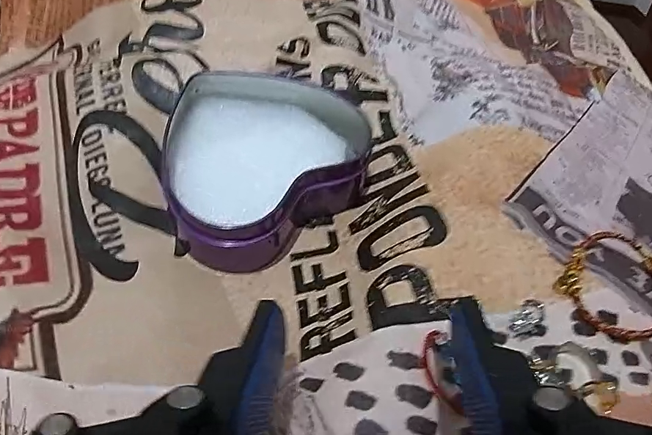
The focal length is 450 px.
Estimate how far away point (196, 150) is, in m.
0.198
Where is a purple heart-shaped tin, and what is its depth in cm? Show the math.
Pixel: (265, 181)
Edges: (162, 155), (359, 196)
Size in the image = sqrt((359 - 162)^2 + (196 - 155)^2) = 201 px
Real size: about 9.5 cm
Distance = focal length * real size / size in the image = 450 * 9.5 / 201 = 21.3 cm
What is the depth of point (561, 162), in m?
0.247
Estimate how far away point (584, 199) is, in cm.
23.2
